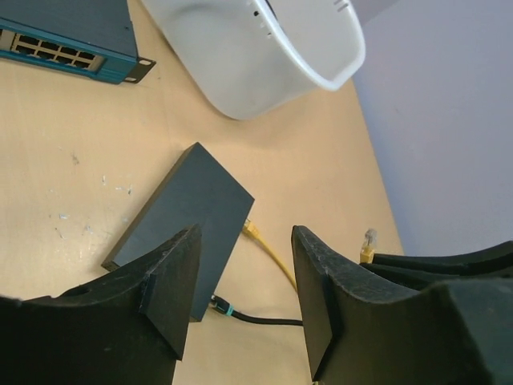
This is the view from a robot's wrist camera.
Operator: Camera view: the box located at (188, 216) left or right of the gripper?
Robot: Left, as far as I can tell.
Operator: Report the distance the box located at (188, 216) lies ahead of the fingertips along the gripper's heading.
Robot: Roughly 0.097 m ahead of the tips.
